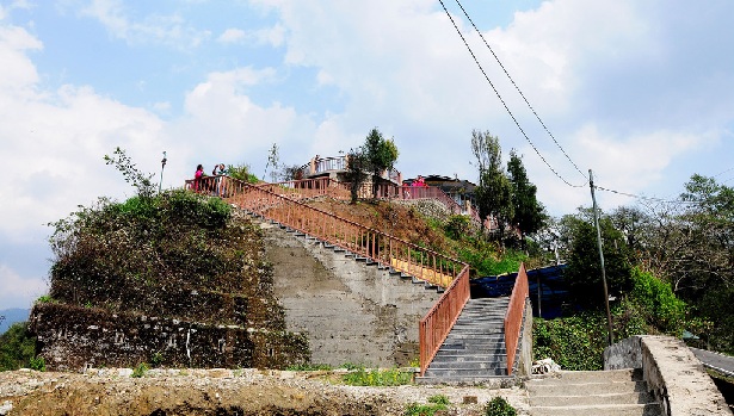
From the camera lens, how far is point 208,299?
553 inches

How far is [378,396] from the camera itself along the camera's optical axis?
8586 millimetres

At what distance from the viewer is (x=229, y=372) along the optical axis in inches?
460

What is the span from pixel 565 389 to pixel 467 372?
7.00ft

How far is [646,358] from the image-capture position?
8.52m

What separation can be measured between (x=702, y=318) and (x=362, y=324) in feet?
53.3

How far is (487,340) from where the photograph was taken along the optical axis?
11.5 meters

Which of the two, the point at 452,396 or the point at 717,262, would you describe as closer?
the point at 452,396

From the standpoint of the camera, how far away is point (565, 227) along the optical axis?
39344 millimetres

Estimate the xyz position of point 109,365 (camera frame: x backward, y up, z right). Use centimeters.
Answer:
(-1234, -372, -610)

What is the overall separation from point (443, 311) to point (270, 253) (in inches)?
245

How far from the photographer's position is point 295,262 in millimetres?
15570

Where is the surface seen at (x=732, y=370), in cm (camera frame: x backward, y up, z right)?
(-816, -254, 571)

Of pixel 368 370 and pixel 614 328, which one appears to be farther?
pixel 614 328

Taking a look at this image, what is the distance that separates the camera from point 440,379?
991 cm

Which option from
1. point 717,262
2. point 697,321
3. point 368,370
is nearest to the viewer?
point 368,370

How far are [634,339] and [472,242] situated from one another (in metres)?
17.8

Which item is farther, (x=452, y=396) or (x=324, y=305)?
(x=324, y=305)

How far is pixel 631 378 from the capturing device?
8805 mm

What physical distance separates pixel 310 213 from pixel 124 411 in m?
9.31

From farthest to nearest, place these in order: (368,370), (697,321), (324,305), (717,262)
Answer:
1. (717,262)
2. (697,321)
3. (324,305)
4. (368,370)

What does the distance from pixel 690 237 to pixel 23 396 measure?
2792 cm

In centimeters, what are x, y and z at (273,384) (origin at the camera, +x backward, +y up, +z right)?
(-909, -308, -162)
